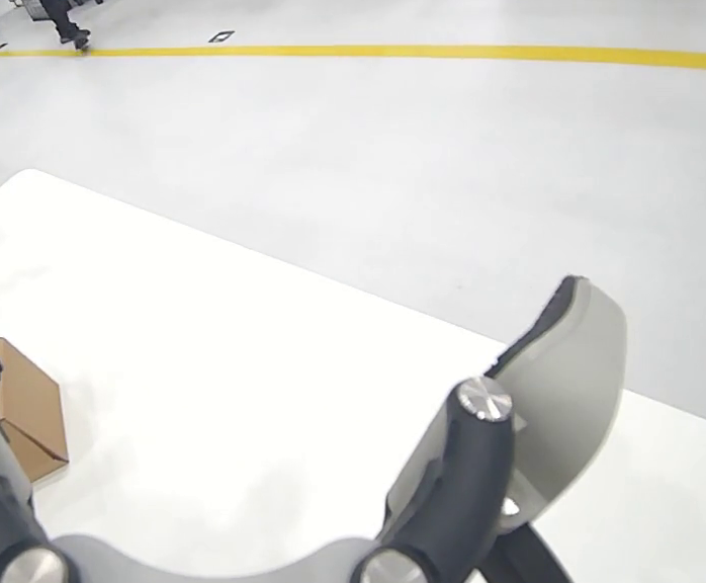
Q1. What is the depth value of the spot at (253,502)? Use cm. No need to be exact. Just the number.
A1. 32

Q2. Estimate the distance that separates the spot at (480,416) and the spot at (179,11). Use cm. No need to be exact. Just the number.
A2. 329

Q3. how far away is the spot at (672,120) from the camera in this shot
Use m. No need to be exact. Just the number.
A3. 1.37

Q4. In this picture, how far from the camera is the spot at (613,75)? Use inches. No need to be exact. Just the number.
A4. 60

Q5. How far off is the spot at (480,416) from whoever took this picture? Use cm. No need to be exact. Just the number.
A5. 8

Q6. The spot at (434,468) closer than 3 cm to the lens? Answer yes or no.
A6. No

